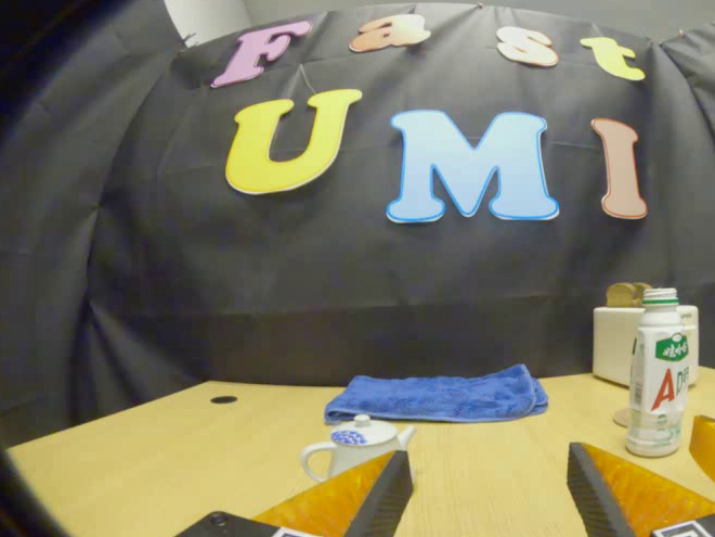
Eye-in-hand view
- Estimate depth: the surface at (642, 324).
- approx. 26.1 cm
- Distance of the surface at (412, 523) from the lens?
- approx. 22.2 cm
- How much distance separates the camera from the surface at (545, 344)?
- approx. 64.7 cm
- Distance of the surface at (601, 101) from the lens?
- approx. 70.5 cm
